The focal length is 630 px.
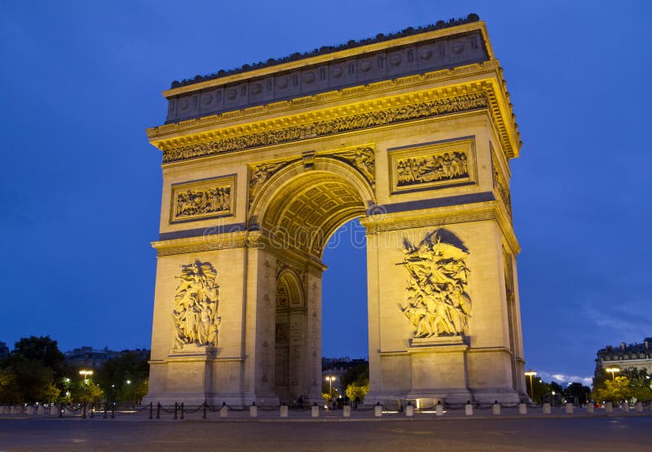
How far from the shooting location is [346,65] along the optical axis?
26.3 meters

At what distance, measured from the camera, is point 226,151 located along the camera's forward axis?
27.5m

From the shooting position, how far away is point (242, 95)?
28000 millimetres

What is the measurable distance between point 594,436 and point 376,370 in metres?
11.5

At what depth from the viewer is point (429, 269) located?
22.3 m

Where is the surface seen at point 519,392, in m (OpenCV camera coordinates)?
(7.51, 6.48, 24.28)

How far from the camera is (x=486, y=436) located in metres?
11.4

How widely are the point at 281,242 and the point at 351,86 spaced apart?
7.58 meters

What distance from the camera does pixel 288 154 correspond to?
26234 millimetres

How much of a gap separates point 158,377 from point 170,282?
3958mm

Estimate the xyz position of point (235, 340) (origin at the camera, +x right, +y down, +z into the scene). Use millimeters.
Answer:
(-3554, 4503, 24688)

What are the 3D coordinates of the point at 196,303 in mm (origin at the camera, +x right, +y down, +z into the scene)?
(-5328, 3173, 25641)

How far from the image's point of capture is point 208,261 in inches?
1035

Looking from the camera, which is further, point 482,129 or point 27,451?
point 482,129

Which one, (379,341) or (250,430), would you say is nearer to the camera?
(250,430)

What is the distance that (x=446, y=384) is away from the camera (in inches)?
827

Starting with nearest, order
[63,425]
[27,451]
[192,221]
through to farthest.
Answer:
1. [27,451]
2. [63,425]
3. [192,221]

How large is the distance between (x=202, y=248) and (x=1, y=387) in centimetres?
2658

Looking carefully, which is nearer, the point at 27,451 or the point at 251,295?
the point at 27,451

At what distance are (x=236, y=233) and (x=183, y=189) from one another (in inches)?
155

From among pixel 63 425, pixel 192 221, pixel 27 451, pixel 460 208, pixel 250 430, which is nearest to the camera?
pixel 27 451

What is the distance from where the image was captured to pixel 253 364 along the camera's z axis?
24.4m

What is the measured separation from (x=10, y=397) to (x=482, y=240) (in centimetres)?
3890
